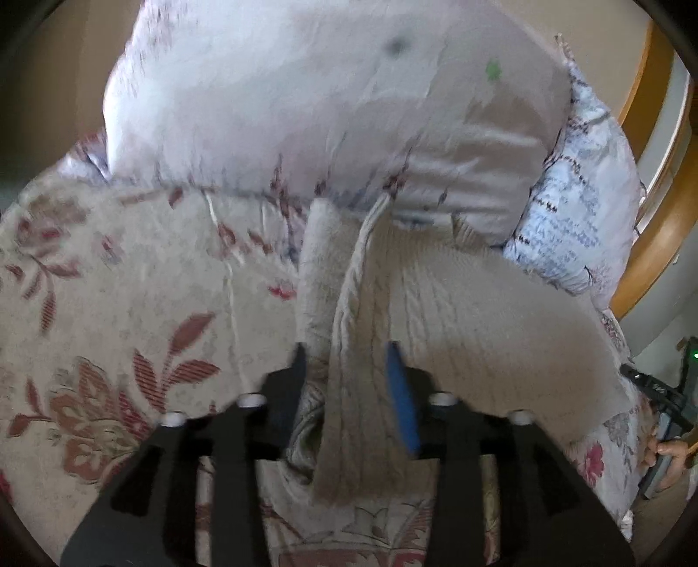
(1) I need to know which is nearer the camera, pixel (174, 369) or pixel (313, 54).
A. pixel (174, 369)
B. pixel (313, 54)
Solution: A.
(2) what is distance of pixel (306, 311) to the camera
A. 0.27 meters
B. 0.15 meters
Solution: B.
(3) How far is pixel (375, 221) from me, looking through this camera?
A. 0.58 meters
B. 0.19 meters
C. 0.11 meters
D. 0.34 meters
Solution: B.
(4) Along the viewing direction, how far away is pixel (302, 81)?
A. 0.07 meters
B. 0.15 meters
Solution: B.
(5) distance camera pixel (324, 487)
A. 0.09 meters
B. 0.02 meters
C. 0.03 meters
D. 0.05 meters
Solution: A.
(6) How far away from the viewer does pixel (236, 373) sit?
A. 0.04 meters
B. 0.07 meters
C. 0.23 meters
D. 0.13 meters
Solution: D.
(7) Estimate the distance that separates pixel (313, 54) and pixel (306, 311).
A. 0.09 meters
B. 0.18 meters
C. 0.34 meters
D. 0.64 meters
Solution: B.
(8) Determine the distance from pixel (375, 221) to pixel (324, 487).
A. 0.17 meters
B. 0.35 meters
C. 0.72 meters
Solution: A.
